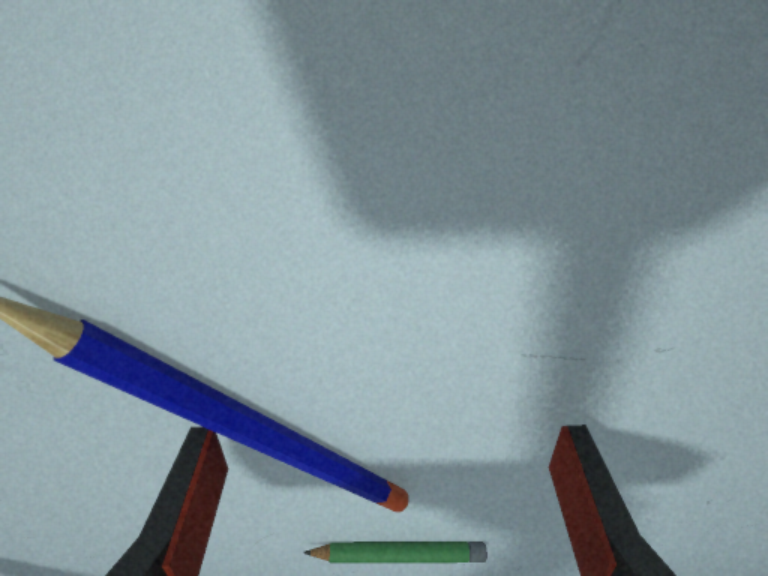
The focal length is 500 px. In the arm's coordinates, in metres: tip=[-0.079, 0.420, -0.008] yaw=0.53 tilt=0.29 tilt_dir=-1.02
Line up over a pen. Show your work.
Pen: pixel (401, 552)
Where the gripper would land: (387, 417)
Error right in the image ~ 0.006 m
Error up in the image ~ -0.156 m
Image right, in the arm's axes = (cos(yaw), sin(yaw)) = (cos(0.53), sin(0.53)) = (0.863, 0.506)
Image up, in the arm's axes = (-sin(yaw), cos(yaw)) = (-0.506, 0.863)
Move = error right * image right + error up * image up = 0.006 * (0.863, 0.506) + (-0.156) * (-0.506, 0.863) = (0.084, -0.132) m
Target = tip + move = (-0.079, 0.420) + (0.084, -0.132) = (0.005, 0.288) m
Length of the move = sqrt(0.084**2 + (-0.132)**2) = 0.156 m
Lined up already (within 0.02 m)? 0.156 >= 0.02, so no
